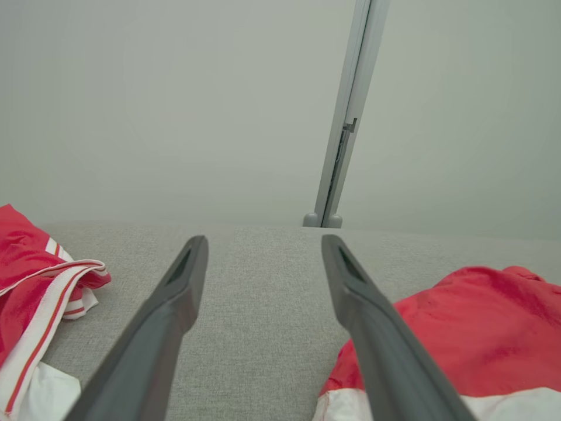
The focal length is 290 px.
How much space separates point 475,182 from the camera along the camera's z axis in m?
0.825

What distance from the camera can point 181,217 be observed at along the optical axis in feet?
2.480

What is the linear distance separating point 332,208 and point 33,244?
66.4 centimetres

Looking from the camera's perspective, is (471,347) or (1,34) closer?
(471,347)

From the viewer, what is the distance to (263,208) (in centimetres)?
78.4

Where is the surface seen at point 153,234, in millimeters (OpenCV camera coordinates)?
(-174, 34, 390)

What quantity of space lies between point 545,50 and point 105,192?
1137 millimetres

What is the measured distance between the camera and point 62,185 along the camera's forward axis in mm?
682

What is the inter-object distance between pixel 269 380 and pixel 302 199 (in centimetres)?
59.4

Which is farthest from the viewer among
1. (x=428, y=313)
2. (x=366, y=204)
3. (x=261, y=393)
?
(x=366, y=204)

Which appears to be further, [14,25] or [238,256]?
[14,25]

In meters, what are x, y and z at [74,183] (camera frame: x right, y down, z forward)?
(-0.506, -0.065, 0.685)

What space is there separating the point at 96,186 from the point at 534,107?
3.727ft

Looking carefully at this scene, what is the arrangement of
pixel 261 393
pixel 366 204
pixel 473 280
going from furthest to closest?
pixel 366 204 → pixel 473 280 → pixel 261 393

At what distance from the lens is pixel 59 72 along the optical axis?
0.572 metres

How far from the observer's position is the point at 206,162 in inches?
27.85

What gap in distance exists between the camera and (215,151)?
0.698 m

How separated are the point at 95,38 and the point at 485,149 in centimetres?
97.5

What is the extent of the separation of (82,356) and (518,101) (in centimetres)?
99.9

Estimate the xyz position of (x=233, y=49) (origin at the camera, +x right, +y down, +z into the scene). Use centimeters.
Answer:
(-10.0, -34.4, 60.5)

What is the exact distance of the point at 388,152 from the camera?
0.757 m

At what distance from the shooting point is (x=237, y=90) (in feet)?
2.110

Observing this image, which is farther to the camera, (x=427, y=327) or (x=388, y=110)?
(x=388, y=110)
